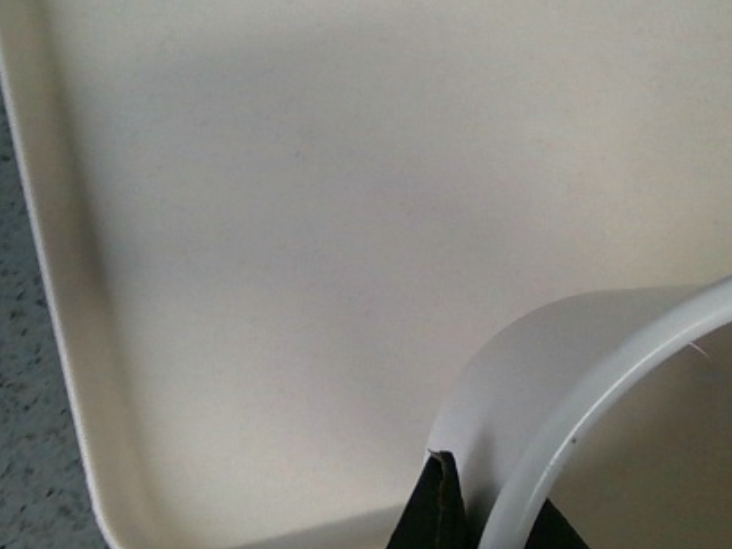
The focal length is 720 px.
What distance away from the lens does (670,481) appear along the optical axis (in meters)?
0.16

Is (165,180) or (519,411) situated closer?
(519,411)

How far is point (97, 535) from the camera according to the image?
0.653 ft

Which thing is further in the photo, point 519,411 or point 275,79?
point 275,79

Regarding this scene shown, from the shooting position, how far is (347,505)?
0.668ft

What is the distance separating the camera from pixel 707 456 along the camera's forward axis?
15.7 cm

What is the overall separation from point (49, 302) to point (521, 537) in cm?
16.2

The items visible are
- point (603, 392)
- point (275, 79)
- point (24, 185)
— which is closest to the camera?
point (603, 392)

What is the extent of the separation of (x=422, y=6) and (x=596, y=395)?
0.18m

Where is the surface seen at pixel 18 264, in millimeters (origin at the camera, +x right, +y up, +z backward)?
(-99, 3, -209)

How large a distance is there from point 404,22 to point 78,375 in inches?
5.59

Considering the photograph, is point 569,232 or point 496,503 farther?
point 569,232

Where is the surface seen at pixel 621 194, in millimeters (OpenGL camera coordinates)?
(79, 25, -219)

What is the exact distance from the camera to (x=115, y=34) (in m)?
0.22

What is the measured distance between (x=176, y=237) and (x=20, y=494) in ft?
0.28

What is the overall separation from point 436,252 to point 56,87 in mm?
122

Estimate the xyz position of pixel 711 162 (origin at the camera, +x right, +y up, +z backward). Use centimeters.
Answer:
(10.9, 3.5, -22.2)

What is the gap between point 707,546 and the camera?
153 millimetres

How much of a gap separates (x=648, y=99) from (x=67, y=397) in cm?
19.6

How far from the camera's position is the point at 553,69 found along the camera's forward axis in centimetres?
22.5

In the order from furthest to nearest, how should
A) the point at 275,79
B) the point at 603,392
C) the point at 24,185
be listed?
the point at 275,79 → the point at 24,185 → the point at 603,392

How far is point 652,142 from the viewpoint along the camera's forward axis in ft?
0.73

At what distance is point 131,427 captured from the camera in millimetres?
204
